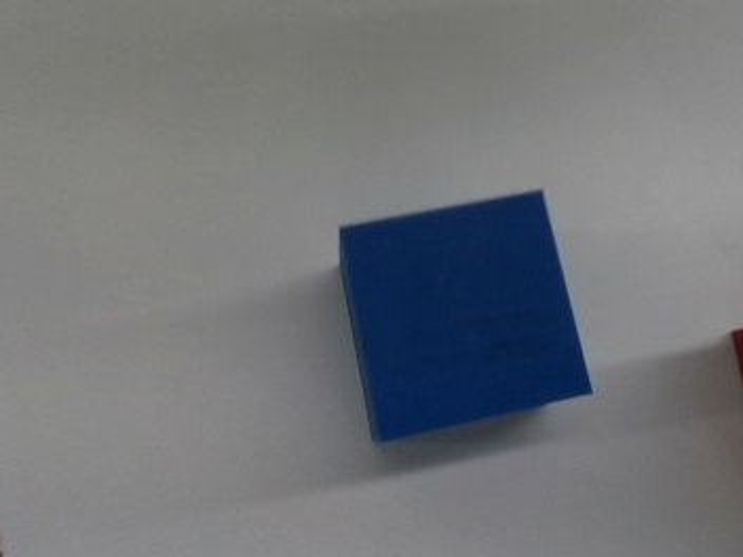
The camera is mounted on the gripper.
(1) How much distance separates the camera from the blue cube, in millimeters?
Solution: 216
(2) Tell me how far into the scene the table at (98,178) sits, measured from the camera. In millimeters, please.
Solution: 272
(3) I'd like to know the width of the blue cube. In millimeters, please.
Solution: 49
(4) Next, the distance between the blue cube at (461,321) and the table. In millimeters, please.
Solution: 122
